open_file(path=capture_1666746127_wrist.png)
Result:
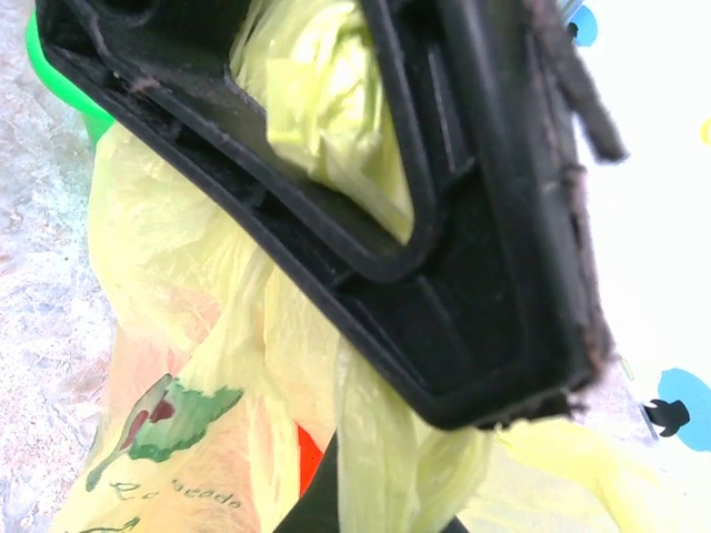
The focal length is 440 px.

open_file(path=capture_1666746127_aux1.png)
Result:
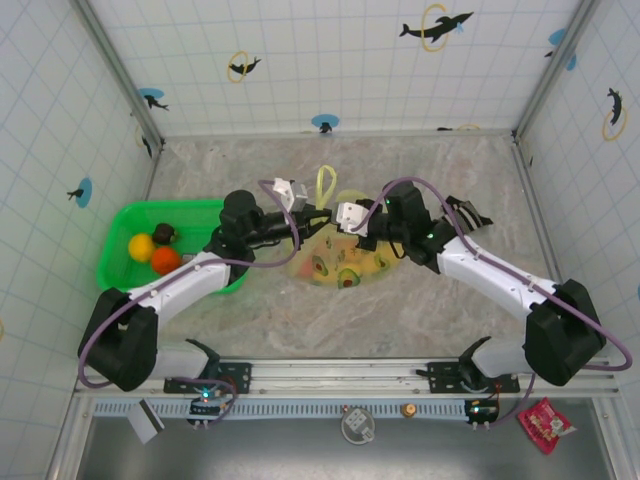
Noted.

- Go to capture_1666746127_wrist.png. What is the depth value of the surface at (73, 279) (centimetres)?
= 28.5
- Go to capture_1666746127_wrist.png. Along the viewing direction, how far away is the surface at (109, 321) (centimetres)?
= 28.1
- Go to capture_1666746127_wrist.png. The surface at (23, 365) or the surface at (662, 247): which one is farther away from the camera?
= surface at (662, 247)
